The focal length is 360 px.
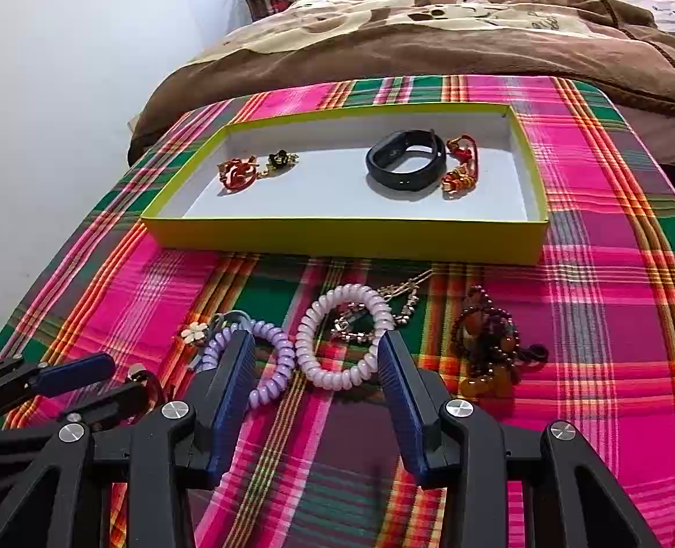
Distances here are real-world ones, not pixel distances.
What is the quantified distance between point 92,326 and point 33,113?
4.595 feet

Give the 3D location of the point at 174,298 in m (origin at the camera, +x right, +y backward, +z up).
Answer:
(-0.111, -0.229, -0.018)

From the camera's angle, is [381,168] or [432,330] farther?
[381,168]

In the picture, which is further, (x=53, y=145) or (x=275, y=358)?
(x=53, y=145)

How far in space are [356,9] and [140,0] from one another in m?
1.202

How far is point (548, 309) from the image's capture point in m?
0.166

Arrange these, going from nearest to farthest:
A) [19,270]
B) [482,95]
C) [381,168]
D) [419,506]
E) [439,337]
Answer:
[419,506] < [439,337] < [381,168] < [482,95] < [19,270]

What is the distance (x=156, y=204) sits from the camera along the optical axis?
262mm

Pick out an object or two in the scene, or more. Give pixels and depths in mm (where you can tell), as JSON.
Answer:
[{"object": "brown blanket", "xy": [462, 35], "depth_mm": 700}, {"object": "thin gold chain", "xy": [398, 297]}, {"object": "brown bead bracelet", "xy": [489, 350]}, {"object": "pale coil bracelet", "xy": [346, 347]}, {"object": "purple coil bracelet", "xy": [258, 355]}]

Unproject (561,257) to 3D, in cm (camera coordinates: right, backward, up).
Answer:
(13.4, -18.5, 0.8)

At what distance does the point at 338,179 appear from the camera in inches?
10.90

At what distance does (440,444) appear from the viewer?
0.074m

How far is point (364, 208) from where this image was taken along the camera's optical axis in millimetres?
245

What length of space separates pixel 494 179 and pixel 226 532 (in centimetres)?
27.1

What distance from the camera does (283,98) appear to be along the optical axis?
17.25 inches

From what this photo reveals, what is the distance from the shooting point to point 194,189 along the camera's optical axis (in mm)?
305

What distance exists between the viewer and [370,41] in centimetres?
73.5

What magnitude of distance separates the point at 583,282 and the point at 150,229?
0.992 feet
